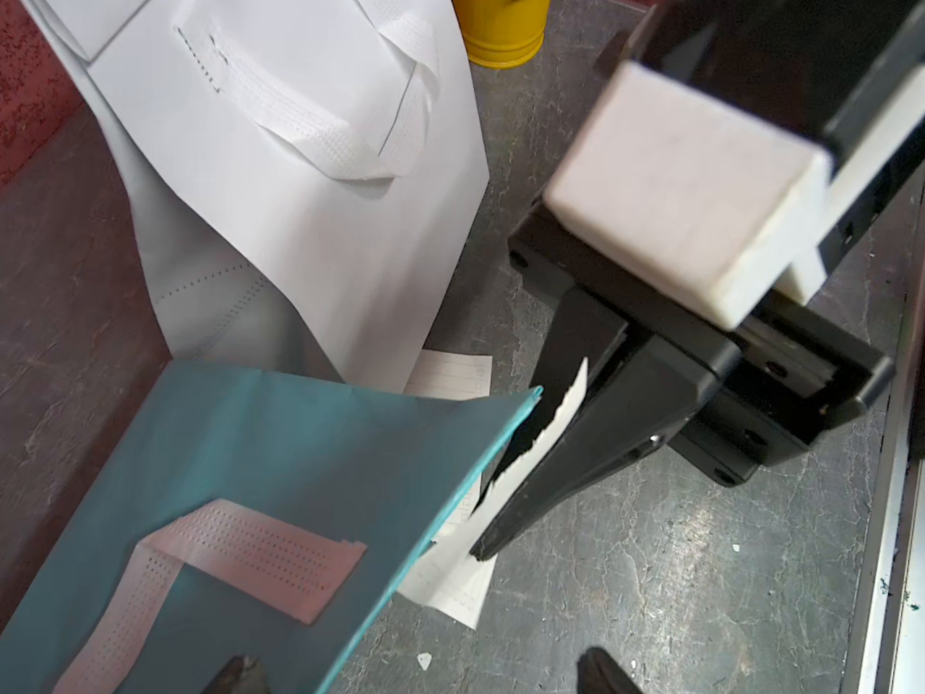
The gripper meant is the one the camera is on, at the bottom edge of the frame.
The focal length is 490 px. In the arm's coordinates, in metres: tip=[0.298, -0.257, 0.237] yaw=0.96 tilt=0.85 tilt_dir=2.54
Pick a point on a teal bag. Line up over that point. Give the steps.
Teal bag: pixel (256, 450)
Going straight down, the gripper lands at: (423, 630)
Gap right in the picture ≈ -0.065 m
Gap up in the picture ≈ 0.067 m
Picture right, in the arm's axes = (cos(yaw), sin(yaw)) = (cos(0.96), sin(0.96)) = (0.574, 0.819)
Picture up, in the arm's axes = (-sin(yaw), cos(yaw)) = (-0.819, 0.574)
Move = gap right · picture right + gap up · picture up = -0.065 · (0.574, 0.819) + 0.067 · (-0.819, 0.574) = (-0.092, -0.015) m
New position = tip + move = (0.298, -0.257) + (-0.092, -0.015) = (0.206, -0.272) m
Length of the move = √((-0.092)² + (-0.015)²) = 0.093 m
Already lined up (within 0.02 m)? 0.093 ≥ 0.02, so no
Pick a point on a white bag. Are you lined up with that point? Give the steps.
White bag: pixel (329, 255)
Going straight down, the gripper lands at: (423, 630)
Gap right in the picture ≈ -0.044 m
Gap up in the picture ≈ 0.164 m
Picture right, in the arm's axes = (cos(yaw), sin(yaw)) = (cos(0.96), sin(0.96)) = (0.574, 0.819)
Picture up, in the arm's axes = (-sin(yaw), cos(yaw)) = (-0.819, 0.574)
Move = gap right · picture right + gap up · picture up = -0.044 · (0.574, 0.819) + 0.164 · (-0.819, 0.574) = (-0.160, 0.058) m
New position = tip + move = (0.298, -0.257) + (-0.160, 0.058) = (0.138, -0.199) m
Length of the move = √((-0.160)² + 0.058²) = 0.170 m
Lined up (within 0.02 m)? 0.170 ≥ 0.02, so no
